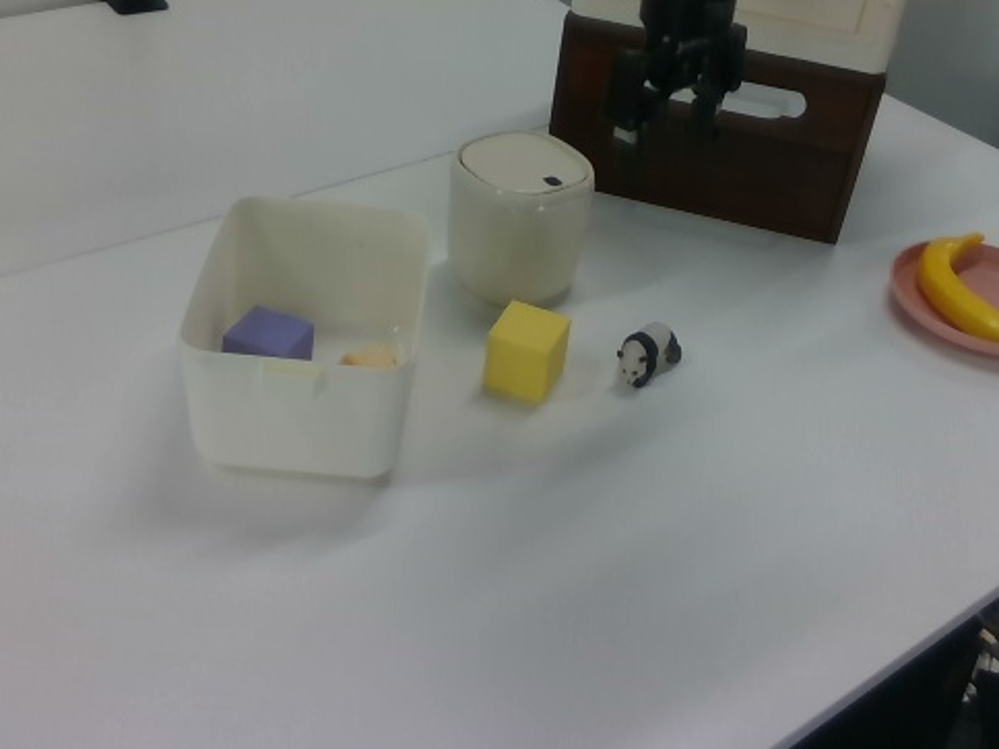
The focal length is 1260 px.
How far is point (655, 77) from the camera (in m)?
1.004
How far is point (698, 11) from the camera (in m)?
0.960
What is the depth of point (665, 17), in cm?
97.0
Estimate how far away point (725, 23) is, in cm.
97.5
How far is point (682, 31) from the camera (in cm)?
96.9
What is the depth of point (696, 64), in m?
1.018
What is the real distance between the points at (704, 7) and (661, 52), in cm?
4.9
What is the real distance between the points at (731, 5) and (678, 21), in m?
0.045
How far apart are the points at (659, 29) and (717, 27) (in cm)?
4.4
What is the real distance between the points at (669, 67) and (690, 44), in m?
0.027
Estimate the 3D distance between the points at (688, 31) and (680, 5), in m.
0.022
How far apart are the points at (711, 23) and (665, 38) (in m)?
0.036
